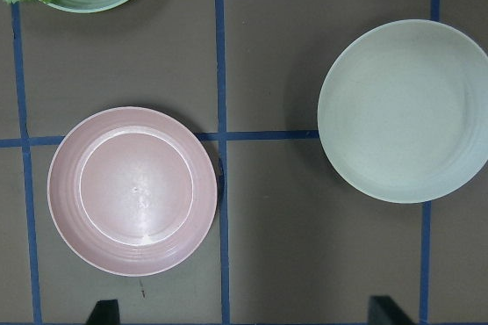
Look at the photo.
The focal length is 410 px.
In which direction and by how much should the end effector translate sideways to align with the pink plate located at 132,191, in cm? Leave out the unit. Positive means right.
-10.9
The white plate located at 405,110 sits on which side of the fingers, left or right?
right
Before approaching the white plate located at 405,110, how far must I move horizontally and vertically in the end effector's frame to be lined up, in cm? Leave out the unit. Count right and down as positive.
21.0, -8.0
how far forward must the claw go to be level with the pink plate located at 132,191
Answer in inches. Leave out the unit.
13.4
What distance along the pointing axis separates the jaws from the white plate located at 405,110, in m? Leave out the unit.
0.321
